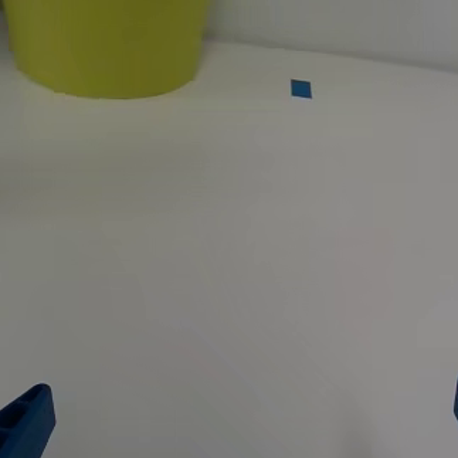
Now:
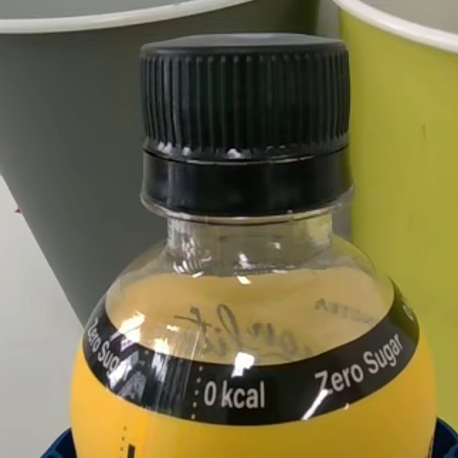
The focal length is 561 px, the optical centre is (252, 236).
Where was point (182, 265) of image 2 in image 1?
out of view
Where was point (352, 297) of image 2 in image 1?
out of view
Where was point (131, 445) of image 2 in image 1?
out of view
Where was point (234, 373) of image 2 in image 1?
out of view
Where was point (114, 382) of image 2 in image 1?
out of view
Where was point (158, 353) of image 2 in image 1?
out of view
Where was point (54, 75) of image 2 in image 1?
out of view
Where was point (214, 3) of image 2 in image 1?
out of view
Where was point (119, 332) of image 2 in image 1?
out of view
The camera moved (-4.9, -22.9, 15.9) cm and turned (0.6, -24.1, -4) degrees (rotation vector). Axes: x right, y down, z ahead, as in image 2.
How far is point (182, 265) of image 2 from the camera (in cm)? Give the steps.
Same point in image 1: out of view, so can't triangulate
Estimated depth ≈ 9.3 cm
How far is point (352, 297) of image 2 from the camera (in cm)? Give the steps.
Same point in image 1: out of view, so can't triangulate
Estimated depth ≈ 9.2 cm
